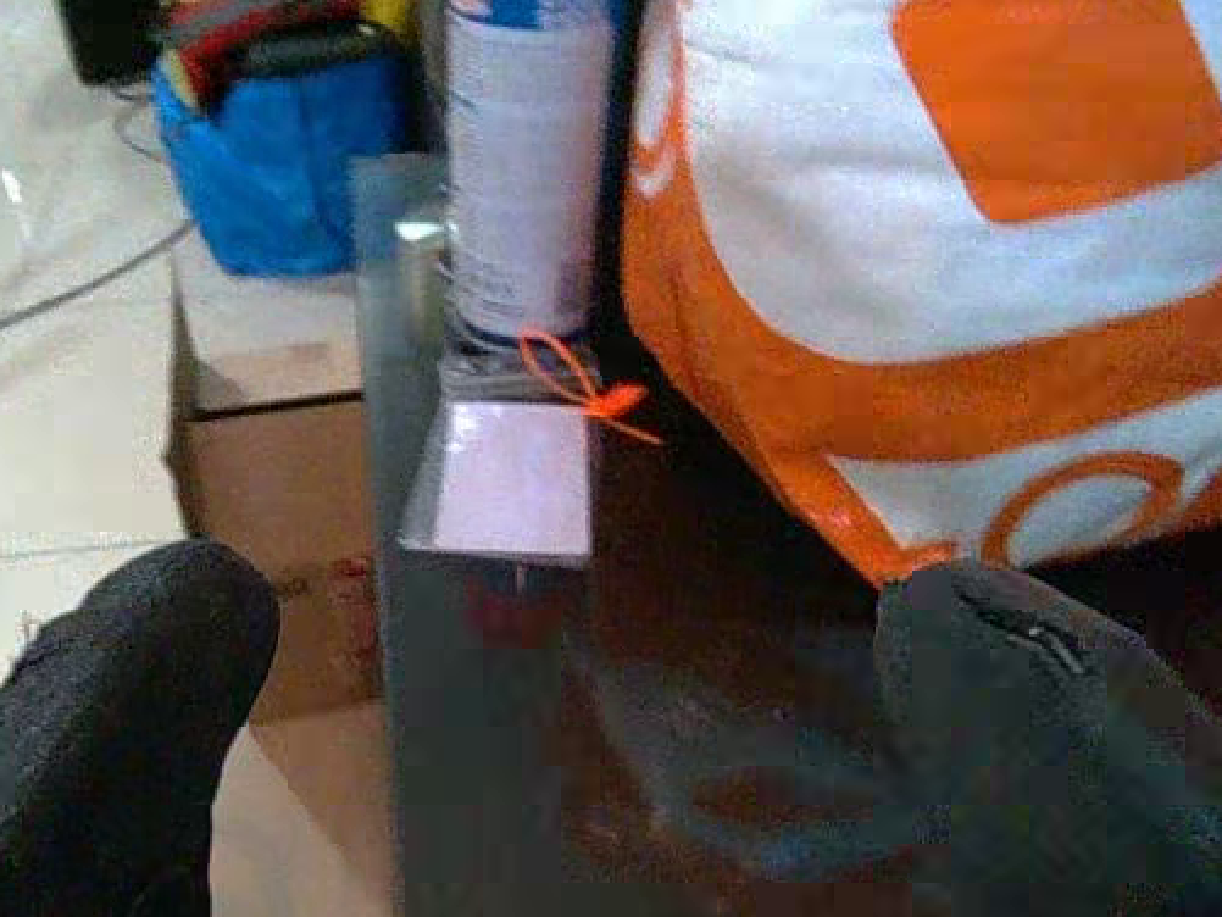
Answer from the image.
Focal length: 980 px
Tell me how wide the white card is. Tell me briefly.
To grasp the white card, the gripper must open about 5.4 cm.
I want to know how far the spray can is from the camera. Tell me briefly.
The camera is separated from the spray can by 34.5 cm.
